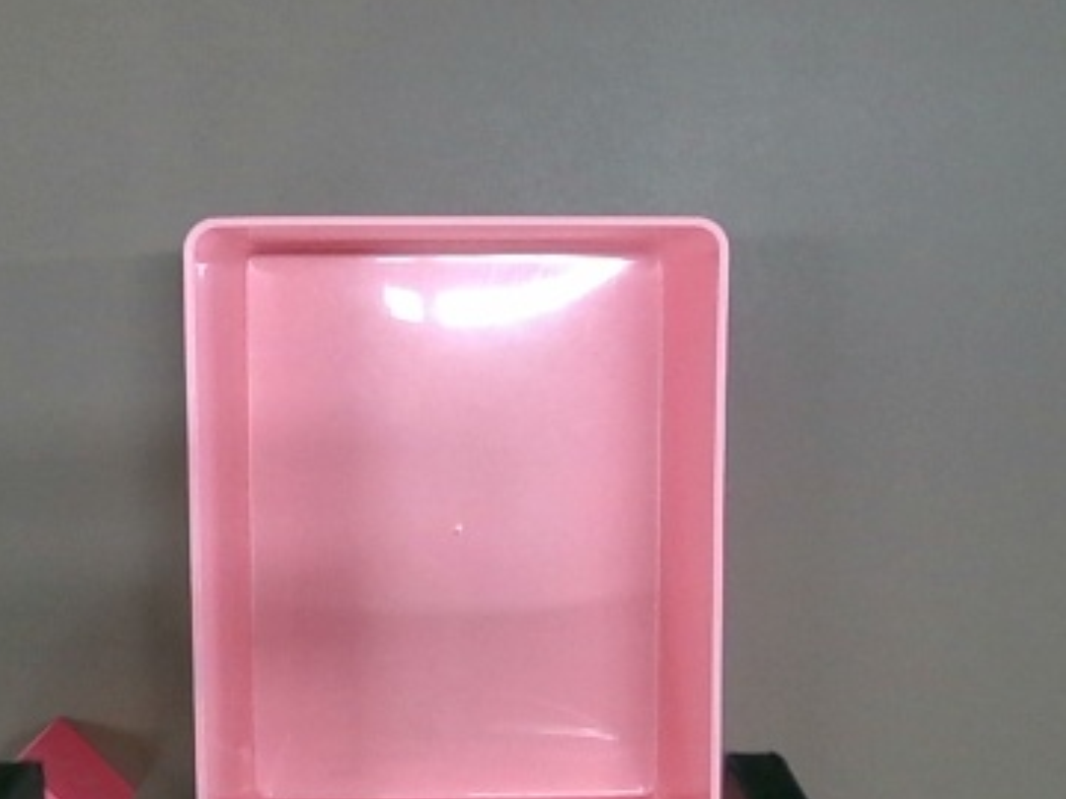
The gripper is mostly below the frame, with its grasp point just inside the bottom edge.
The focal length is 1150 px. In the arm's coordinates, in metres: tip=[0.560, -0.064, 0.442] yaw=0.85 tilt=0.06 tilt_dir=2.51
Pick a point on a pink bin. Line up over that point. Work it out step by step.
Pink bin: at (460, 415)
Spot straight below the gripper: (440, 429)
Offset right in the image ≈ 0.010 m
Offset up in the image ≈ 0.006 m
Image right, in the arm's axes = (cos(yaw), sin(yaw)) = (cos(0.85), sin(0.85)) = (0.660, 0.751)
Image up, in the arm's axes = (-sin(yaw), cos(yaw)) = (-0.751, 0.660)
Move = offset right × image right + offset up × image up = 0.010 × (0.660, 0.751) + 0.006 × (-0.751, 0.660) = (0.002, 0.011) m
Goal = tip + move = (0.560, -0.064) + (0.002, 0.011) = (0.562, -0.053) m
Distance to move = √(0.002² + 0.011²) = 0.011 m
Already lined up (within 0.02 m)? 0.011 < 0.02, so yes
